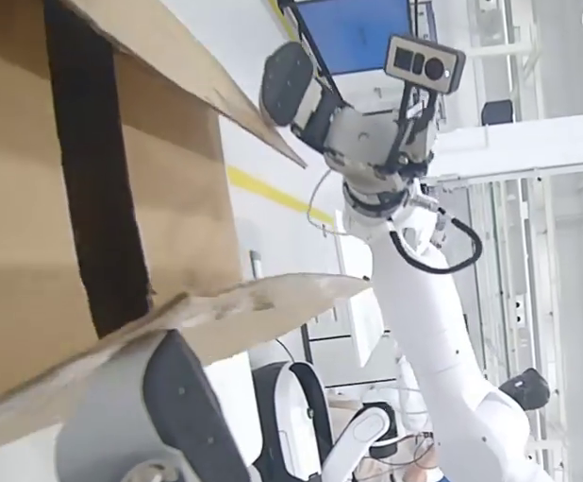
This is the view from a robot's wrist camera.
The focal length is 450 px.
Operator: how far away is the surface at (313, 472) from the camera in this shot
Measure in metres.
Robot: It's about 1.992 m away.
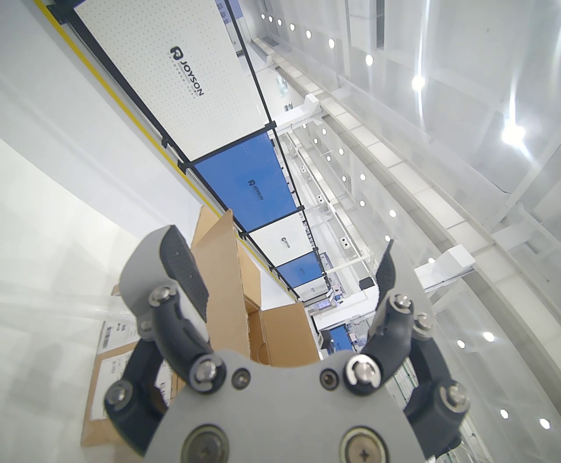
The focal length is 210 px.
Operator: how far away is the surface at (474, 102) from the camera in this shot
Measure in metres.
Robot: It's about 5.770 m away.
